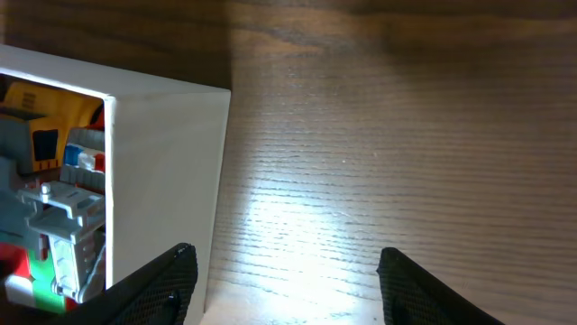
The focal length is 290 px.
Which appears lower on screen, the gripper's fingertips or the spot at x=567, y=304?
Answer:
the spot at x=567, y=304
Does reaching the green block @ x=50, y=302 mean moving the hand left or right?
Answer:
left
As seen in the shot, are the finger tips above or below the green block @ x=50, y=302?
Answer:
above
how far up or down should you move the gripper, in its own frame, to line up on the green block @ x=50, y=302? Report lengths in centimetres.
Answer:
down 9.4
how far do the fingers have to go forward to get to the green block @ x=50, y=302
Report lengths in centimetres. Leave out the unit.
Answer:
6.3
